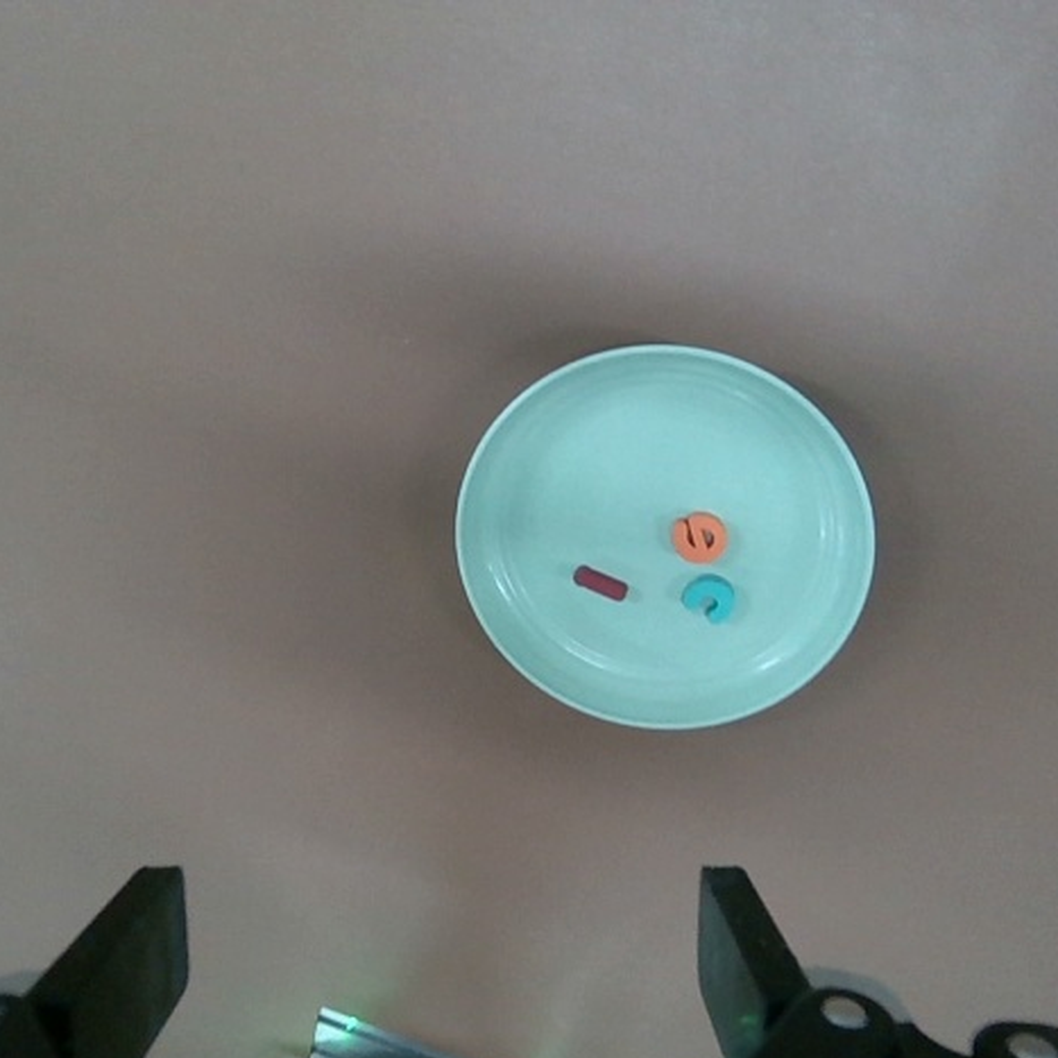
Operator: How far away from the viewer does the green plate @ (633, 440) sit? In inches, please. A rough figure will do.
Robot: Roughly 17 in.
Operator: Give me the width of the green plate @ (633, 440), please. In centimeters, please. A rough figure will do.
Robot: 20 cm, roughly.
